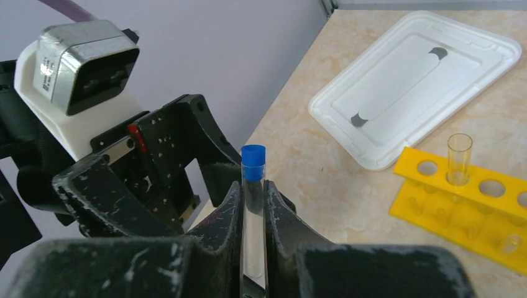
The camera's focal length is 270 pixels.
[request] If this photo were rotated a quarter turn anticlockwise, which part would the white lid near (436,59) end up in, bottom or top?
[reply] top
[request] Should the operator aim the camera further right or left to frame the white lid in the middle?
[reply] right
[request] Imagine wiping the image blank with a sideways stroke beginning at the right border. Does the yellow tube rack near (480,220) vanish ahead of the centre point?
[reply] yes
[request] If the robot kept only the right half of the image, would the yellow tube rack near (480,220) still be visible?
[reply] yes
